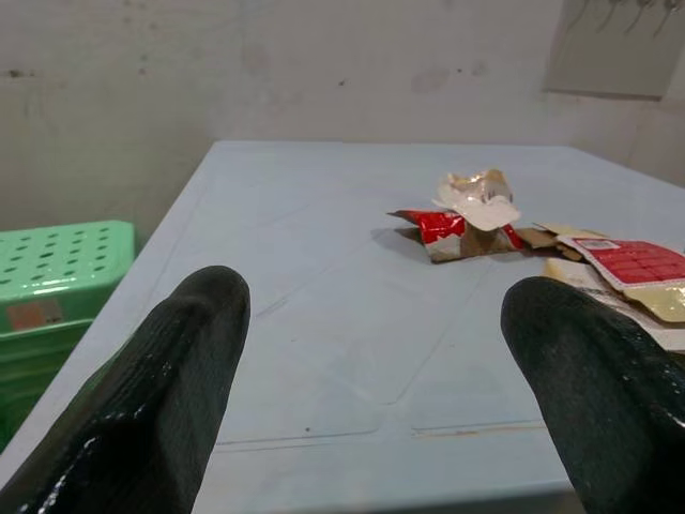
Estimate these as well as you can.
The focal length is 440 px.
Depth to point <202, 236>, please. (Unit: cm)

42.5 centimeters.

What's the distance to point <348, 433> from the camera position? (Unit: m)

0.211 meters.

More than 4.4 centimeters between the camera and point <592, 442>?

Yes.

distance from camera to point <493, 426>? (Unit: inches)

8.6 inches.

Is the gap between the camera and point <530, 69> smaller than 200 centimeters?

Yes.

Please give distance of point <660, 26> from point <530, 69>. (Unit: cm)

28.4 centimeters.

